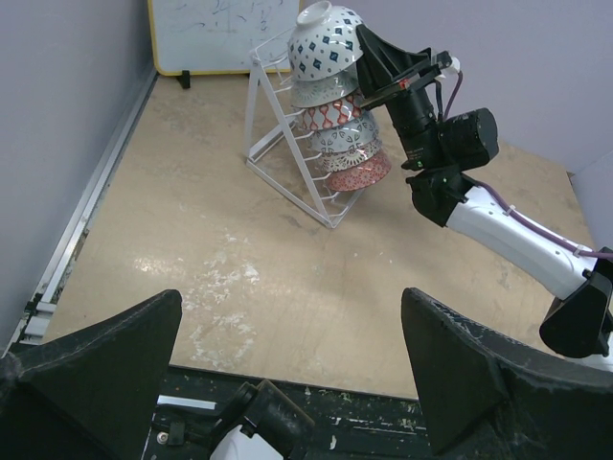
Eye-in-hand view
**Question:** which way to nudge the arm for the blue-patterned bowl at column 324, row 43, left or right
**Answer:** right

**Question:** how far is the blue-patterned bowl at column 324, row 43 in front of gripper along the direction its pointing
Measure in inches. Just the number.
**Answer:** 16.3

